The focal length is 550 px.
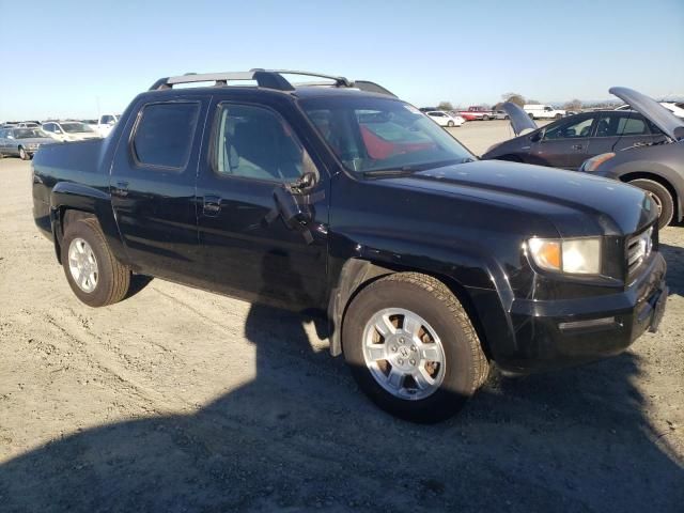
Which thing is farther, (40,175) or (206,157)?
(40,175)

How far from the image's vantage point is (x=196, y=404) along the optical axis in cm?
337

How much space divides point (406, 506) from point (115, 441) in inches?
63.1

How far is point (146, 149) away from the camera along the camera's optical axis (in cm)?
430

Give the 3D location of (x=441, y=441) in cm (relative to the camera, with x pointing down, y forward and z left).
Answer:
(99, 296, -54)

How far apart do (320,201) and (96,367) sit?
2064mm

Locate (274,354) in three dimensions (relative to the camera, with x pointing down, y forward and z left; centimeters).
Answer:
(71, 402, 49)

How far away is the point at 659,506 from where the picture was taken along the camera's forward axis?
7.99 feet

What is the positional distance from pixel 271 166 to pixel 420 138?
119 centimetres

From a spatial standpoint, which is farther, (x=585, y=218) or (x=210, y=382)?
(x=210, y=382)

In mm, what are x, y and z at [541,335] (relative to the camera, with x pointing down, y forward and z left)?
(379, 2672, -962)

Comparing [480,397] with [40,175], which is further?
[40,175]

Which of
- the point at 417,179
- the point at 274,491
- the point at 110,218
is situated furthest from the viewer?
the point at 110,218

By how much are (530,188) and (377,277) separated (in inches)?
39.2

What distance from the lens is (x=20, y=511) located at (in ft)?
8.15

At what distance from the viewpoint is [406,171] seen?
3510mm

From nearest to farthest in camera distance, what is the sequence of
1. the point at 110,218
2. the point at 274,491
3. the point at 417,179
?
1. the point at 274,491
2. the point at 417,179
3. the point at 110,218

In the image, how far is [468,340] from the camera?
9.34 feet

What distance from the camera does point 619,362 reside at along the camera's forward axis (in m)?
3.78

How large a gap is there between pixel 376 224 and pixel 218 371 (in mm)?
1598

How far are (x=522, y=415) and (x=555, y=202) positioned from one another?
1.24m

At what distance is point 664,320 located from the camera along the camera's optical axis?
4480mm

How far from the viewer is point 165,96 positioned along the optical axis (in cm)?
429
